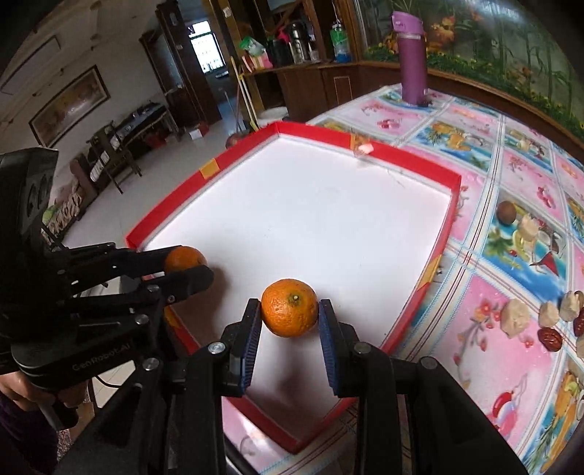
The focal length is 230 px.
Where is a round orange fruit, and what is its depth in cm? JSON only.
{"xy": [288, 302], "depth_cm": 10.7}
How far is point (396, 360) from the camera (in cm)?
6.9
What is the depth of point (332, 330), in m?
0.09
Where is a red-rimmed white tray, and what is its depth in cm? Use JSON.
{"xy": [288, 201], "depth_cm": 21.5}
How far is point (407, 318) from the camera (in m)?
0.11
